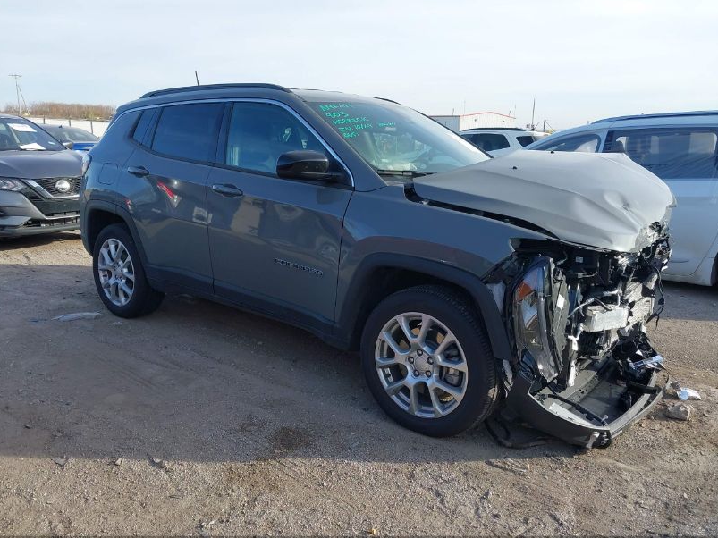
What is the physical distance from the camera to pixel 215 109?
15.2 feet

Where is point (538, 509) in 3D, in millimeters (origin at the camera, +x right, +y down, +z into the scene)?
(845, 1133, 2912)

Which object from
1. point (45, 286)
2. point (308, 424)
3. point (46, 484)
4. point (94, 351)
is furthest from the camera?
point (45, 286)

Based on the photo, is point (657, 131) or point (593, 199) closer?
point (593, 199)

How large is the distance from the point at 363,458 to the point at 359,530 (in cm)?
57

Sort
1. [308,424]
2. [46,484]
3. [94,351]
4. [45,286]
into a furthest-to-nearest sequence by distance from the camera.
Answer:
[45,286]
[94,351]
[308,424]
[46,484]

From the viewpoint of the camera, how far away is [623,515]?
2878 mm

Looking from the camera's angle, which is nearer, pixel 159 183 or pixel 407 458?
pixel 407 458

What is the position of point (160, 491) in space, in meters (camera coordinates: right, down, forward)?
(-0.98, 1.09, 3.04)

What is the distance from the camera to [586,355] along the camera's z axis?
11.3 ft

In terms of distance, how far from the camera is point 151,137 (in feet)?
16.8

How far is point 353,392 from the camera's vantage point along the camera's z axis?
4.08 meters

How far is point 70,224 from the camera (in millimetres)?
8410

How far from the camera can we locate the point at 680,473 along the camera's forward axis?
3.21 m

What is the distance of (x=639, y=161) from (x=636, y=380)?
370 cm

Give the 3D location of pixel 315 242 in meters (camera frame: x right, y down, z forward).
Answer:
(-0.27, -0.16, 3.82)

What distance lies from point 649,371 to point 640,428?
0.35 metres

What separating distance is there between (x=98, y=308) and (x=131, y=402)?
215cm

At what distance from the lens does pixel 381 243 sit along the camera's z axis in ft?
11.4

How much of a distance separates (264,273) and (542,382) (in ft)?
6.41

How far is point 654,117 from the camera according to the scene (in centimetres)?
678

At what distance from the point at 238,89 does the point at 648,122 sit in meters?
4.56
